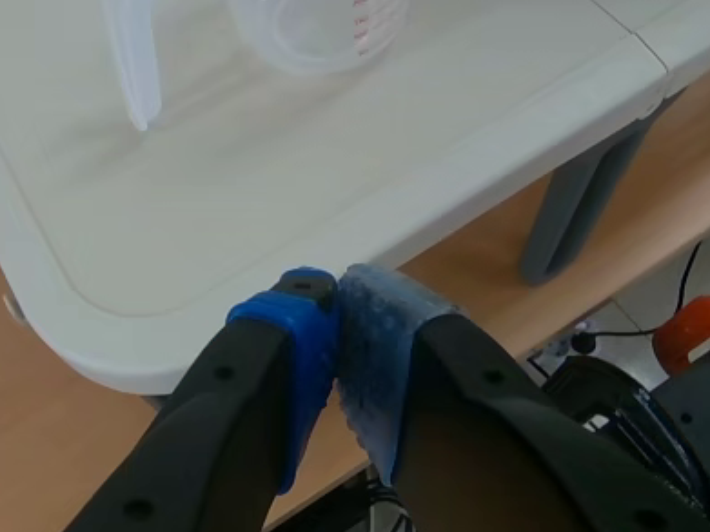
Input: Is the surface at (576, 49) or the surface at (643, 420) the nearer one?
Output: the surface at (576, 49)
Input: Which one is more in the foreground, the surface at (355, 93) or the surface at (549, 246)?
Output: the surface at (355, 93)
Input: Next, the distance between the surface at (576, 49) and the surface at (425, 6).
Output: around 6.8 centimeters
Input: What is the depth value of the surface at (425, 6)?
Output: around 32.6 centimeters
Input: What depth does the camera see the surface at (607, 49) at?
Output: around 31.0 centimeters
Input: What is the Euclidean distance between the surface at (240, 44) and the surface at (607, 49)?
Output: around 15.7 centimeters
